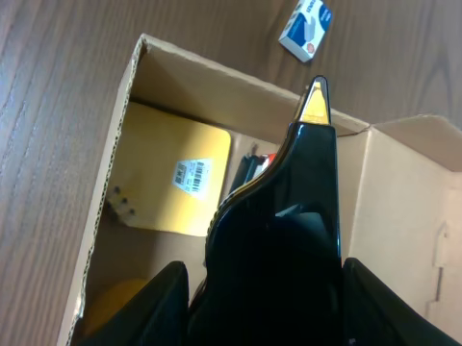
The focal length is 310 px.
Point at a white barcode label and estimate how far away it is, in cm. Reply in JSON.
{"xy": [192, 172], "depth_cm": 21.9}
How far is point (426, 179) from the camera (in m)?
0.229
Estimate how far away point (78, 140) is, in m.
0.199
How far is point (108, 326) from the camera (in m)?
0.060
